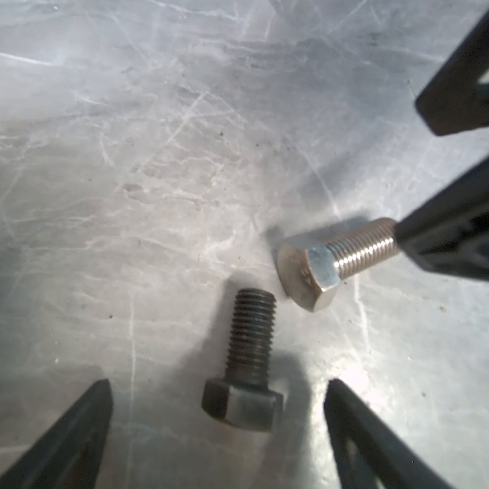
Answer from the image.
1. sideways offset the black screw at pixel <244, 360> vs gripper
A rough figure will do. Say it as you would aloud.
Right nine millimetres
